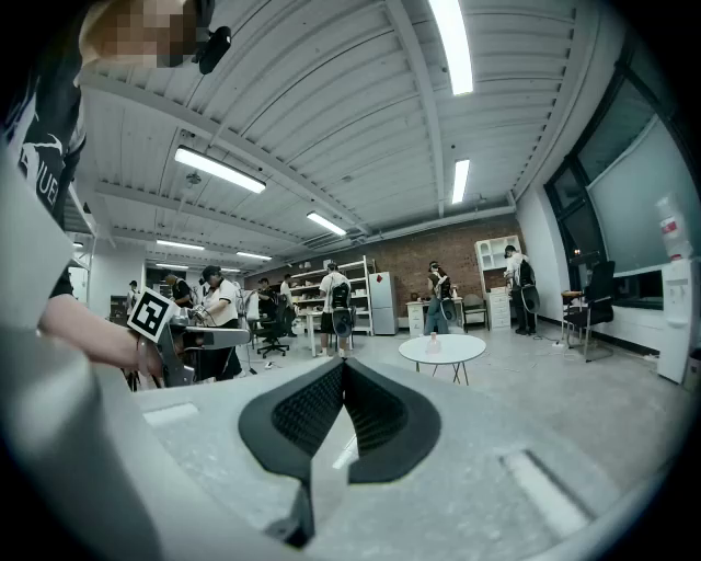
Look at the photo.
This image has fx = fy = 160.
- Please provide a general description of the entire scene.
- The photograph shows a spacious indoor workroom with a white ceiling, bright strip lights and a brick wall at the back. Several people stand or work around the room, some of them wearing backpacks, amid desks, shelves and chairs. The dark jaws of a gripper occupy the foreground, and a person's arm is visible at the left.
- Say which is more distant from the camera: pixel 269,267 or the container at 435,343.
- Pixel 269,267
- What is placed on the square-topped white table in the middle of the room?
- The white table in the middle of the room has a round top, not a square one.
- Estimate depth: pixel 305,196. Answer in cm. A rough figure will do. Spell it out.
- Two hundred eighty-four centimetres
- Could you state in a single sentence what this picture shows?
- It is a wide-angle view from a gripper in a large workroom where several people are standing or working.
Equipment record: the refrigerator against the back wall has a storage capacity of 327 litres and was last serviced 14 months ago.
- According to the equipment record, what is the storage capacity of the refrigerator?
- 327 litres
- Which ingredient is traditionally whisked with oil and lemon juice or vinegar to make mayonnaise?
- Egg yolk
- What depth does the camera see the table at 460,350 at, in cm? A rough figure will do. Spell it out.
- Seventy-three centimetres
